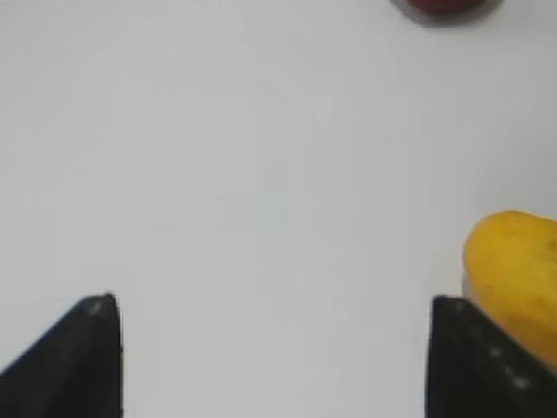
The depth at the white table at (227, 141) is 489 mm.
Depth-wise, of point (510, 273) and point (248, 170), the nearer is point (510, 273).
Looking at point (152, 217) and point (336, 63), what sits nearer the lens is point (152, 217).
